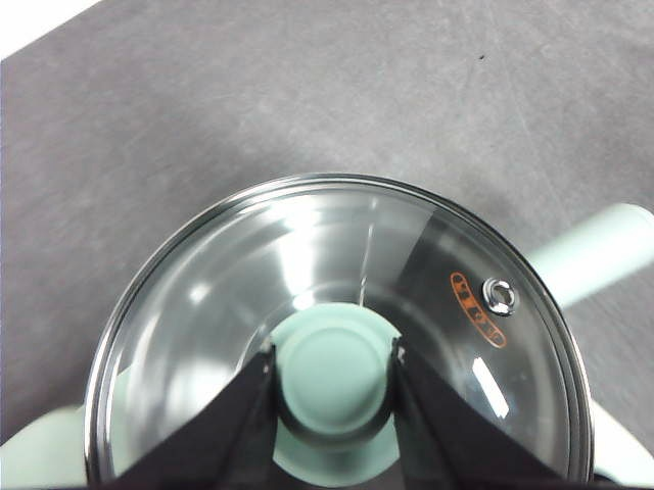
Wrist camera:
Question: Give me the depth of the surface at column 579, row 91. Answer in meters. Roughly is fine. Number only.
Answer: 0.39

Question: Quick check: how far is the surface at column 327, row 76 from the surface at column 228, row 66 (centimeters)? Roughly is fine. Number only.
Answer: 9

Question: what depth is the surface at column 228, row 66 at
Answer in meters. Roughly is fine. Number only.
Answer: 0.40

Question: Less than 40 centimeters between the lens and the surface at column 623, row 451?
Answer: Yes

